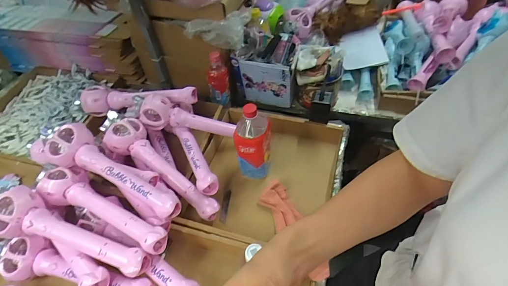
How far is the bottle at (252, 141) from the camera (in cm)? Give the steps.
Opposite edges: (252, 103), (248, 177)
Real size ≈ 17.8 cm
Size in the image = √((252 − 248)² + (177 − 103)²) = 74 px
Focal length ≈ 290 px
Distance from the camera = focal length × real size ÷ size in the image = 290 × 17.8 ÷ 74 = 69.8 cm
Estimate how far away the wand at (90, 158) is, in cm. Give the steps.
Opposite edges: (48, 139), (180, 206)
Real size ≈ 32.1 cm
Size in the image = √((180 − 48)² + (206 − 139)²) = 148 px
Distance from the camera = focal length × real size ÷ size in the image = 290 × 32.1 ÷ 148 = 62.9 cm
